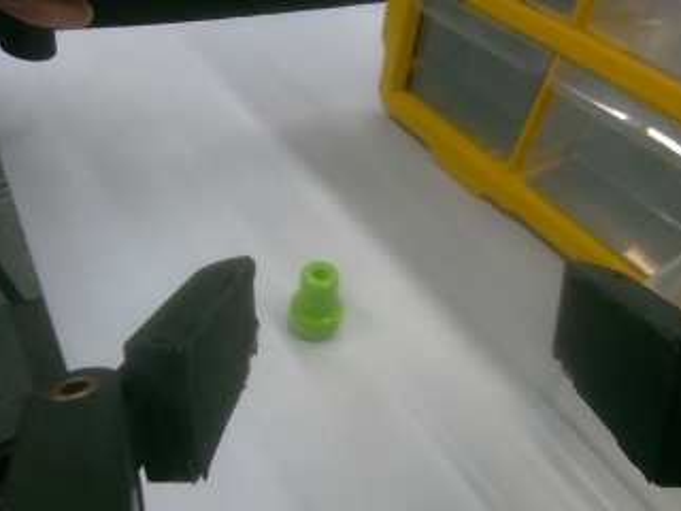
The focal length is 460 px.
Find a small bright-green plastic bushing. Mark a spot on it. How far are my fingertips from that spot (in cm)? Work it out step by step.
Where the fingertips would meet: at (399, 282), depth ≈ 11.2 cm
Small bright-green plastic bushing: at (316, 311), depth ≈ 21.7 cm
Ahead = object depth - fingertip depth = 21.7 - 11.2 = 10.5 cm
Right of the fingertips ≈ -3.1 cm
Down from the fingertips ≈ 2.0 cm
Total distance = √(ahead² + right² + down²) = √(10.5² + (-3.1)² + 2.0²) = 11.1 cm
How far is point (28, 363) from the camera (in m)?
0.271
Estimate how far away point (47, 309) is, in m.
0.221
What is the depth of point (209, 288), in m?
0.084
